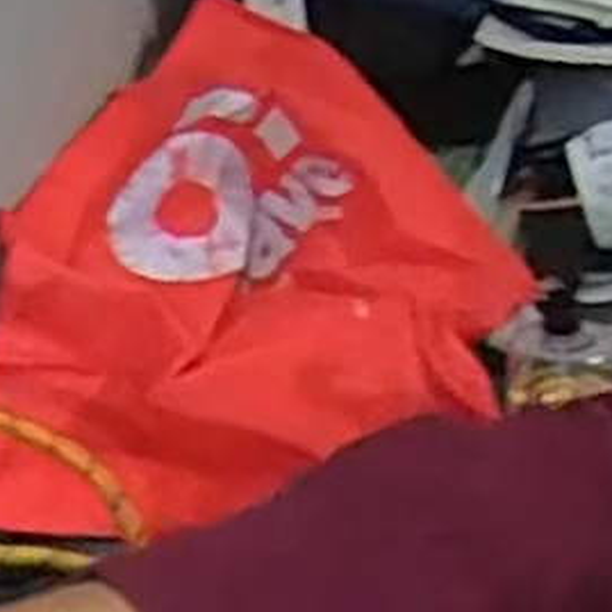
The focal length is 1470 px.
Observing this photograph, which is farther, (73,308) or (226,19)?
(226,19)

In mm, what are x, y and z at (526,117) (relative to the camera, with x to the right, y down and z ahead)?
(191, -164, 1288)

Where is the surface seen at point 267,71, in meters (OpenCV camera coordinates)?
(-0.036, -0.216, 1.357)

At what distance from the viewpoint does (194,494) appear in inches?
41.94

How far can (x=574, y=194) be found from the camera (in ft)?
4.162

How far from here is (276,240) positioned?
1.225 m

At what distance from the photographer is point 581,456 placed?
12.87 inches

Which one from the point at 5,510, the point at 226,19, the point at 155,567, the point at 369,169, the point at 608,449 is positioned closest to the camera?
the point at 155,567

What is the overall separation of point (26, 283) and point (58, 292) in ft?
0.083

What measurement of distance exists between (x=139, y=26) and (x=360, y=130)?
27.0 cm

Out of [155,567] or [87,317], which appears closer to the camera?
[155,567]

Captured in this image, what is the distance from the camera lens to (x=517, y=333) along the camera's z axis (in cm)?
119.2

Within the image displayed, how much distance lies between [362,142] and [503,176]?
0.578ft

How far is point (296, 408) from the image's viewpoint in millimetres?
1056

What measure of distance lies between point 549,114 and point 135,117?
1.178ft

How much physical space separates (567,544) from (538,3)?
0.996m

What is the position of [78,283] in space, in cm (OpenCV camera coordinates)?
(-17.1, -1.7, 109.4)

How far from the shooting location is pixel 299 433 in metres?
1.049

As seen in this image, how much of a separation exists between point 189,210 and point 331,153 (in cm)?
12.3

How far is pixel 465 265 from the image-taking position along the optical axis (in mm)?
1179

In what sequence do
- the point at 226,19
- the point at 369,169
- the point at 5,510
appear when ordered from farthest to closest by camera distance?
the point at 226,19
the point at 369,169
the point at 5,510

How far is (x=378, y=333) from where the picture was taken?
44.10 inches

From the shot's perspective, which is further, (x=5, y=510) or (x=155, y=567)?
(x=5, y=510)
